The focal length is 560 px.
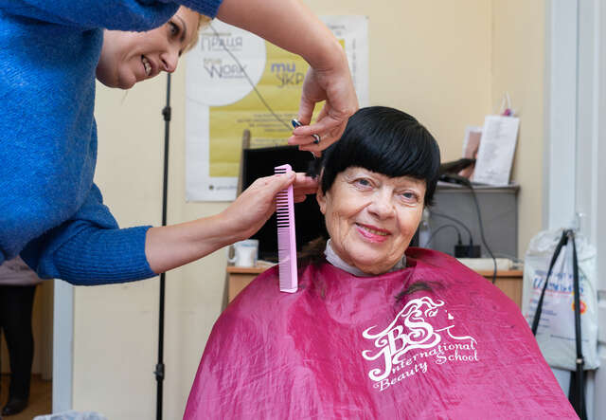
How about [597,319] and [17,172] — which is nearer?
[17,172]

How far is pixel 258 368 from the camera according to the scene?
1108 millimetres

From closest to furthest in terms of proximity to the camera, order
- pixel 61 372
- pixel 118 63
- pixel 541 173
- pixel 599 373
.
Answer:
pixel 118 63 < pixel 599 373 < pixel 541 173 < pixel 61 372

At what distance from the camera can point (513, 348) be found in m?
1.13

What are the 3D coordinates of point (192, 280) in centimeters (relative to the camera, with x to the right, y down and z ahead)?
(-54, 34, 274)

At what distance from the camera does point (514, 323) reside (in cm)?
120

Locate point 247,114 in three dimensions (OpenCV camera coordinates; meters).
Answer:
(-0.27, -0.47, 2.74)

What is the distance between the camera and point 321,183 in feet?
4.45

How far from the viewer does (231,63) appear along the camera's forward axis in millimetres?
2746

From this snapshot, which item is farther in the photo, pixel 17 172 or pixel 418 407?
pixel 418 407

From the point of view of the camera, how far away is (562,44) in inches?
77.3

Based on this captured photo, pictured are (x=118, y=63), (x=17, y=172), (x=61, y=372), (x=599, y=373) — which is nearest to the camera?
(x=17, y=172)

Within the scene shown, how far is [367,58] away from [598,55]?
3.82ft

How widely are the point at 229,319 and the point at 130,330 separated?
1677 millimetres

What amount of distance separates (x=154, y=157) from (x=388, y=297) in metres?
1.80

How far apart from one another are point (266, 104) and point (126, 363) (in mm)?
1433

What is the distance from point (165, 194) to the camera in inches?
98.6

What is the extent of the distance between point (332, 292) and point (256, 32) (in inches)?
30.7

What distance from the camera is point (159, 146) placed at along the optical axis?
9.02ft

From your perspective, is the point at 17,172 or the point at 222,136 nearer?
the point at 17,172

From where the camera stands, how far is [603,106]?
1747 millimetres

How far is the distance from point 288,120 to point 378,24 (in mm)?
649

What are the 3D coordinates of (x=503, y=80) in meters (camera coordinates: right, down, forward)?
(0.91, -0.59, 2.53)
